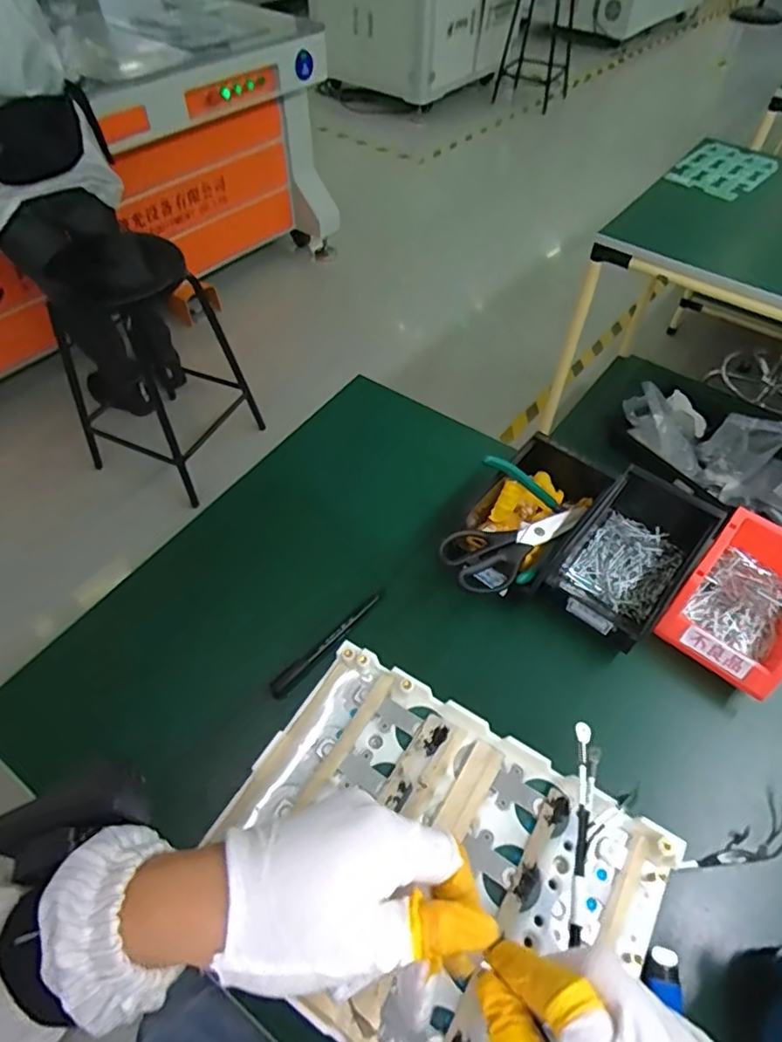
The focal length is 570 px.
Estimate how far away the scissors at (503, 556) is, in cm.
59.1
